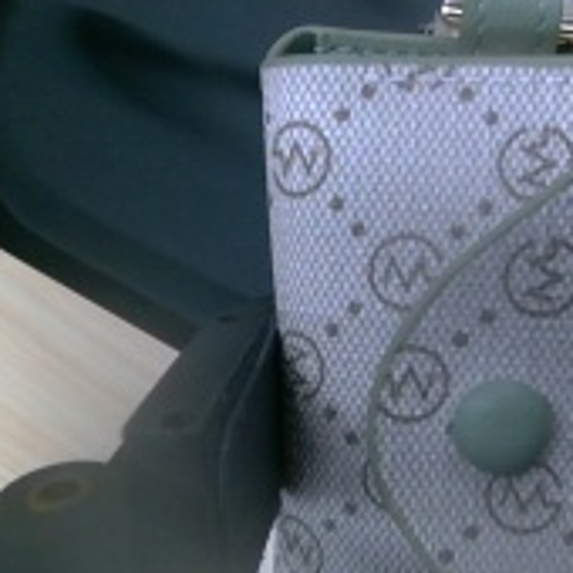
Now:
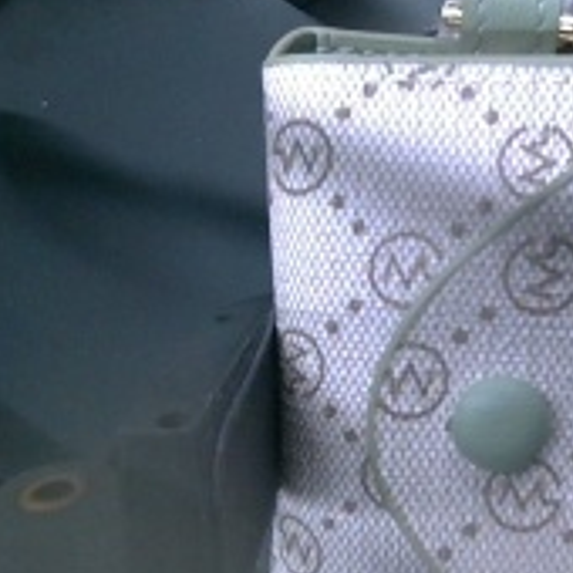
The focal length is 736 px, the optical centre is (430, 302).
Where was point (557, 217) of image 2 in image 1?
moved
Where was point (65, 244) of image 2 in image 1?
[134, 103]
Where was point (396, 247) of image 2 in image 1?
moved
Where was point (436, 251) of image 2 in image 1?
moved
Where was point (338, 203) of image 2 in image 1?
moved
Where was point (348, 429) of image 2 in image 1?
moved
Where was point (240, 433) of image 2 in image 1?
on the gripper
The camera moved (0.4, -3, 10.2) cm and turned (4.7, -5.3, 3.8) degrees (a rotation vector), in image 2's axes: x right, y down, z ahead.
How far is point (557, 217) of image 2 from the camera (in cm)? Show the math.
Same point in image 1: it moved, so can't triangulate
Depth by eye ≈ 7.3 cm
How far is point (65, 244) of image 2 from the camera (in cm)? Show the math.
Same point in image 1: (134, 103)
Lens distortion: small
Without the rotation = (134, 103) rotated by (-4.7, 5.3, -3.8) degrees = (205, 189)
Disparity in x = 205 - 65 = 140 px
Pixels from centre = 205 - 430 = -225 px
Depth = (focal length * move right - pixels from centre * move ahead) / disparity = (736 * 0.4 - (-225) * 10.2) / 140 = (294.4 - (-2295)) / 140 = 2589.4 / 140 = 18.5 cm
